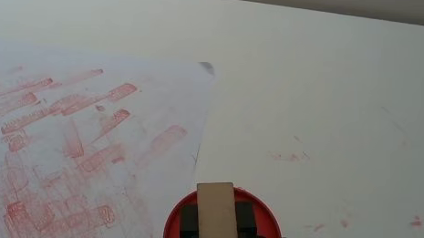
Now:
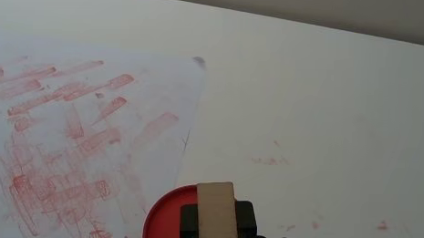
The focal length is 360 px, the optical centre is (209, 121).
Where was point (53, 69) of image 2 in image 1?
[49, 80]
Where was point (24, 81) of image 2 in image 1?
[18, 95]
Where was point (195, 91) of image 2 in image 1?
[204, 100]
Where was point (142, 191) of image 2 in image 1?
[150, 216]
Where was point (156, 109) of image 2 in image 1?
[162, 122]
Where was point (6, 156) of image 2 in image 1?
[0, 180]
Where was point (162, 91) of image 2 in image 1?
[169, 101]
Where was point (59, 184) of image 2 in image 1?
[58, 211]
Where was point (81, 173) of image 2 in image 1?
[82, 198]
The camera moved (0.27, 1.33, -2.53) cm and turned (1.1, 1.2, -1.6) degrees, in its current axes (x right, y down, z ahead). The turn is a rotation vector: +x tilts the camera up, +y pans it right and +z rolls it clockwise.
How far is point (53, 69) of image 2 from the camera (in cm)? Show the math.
In image 1: (49, 80)
Lens distortion: small
Corrected for the turn = (49, 80) rotated by (-1.1, -1.2, 1.6) degrees = (41, 82)
Disparity in y = 82 - 69 = 13 px
Pixels from centre = 82 - 121 = -39 px
Depth = (focal length * move down - pixels from centre * move ahead) / disparity = (360 * 1.33 - (-39) * (-2.53)) / 13 = (478.8 - 98.67) / 13 = 380.13 / 13 = 29.2 cm
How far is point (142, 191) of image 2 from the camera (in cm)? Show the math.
In image 1: (150, 216)
Lens distortion: small
Corrected for the turn = (150, 216) rotated by (-1.1, -1.2, 1.6) degrees = (139, 222)
Disparity in y = 222 - 191 = 31 px
Pixels from centre = 222 - 121 = 101 px
Depth = (focal length * move down - pixels from centre * move ahead) / disparity = (360 * 1.33 - 101 * (-2.53)) / 31 = (478.8 - (-255.53)) / 31 = 734.33 / 31 = 23.7 cm
